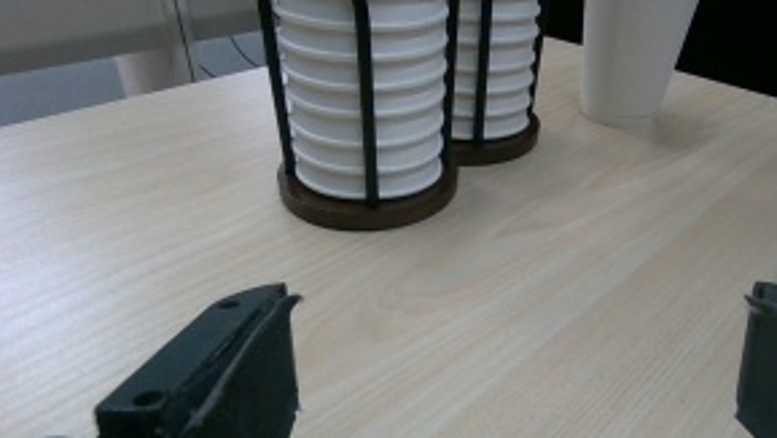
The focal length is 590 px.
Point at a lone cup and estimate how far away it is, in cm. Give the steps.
Pixel: (635, 36)
Endpoints: (585, 39), (684, 41)
Apparent span = √((684 − 585)² + (41 − 39)²) = 99 px
Physical span ≈ 6.6 cm
Depth = focal length × physical span / apparent span = 590 × 6.6 / 99 = 39.3 cm
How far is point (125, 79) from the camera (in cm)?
112.9
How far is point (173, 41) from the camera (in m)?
1.093
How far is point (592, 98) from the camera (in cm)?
41.2
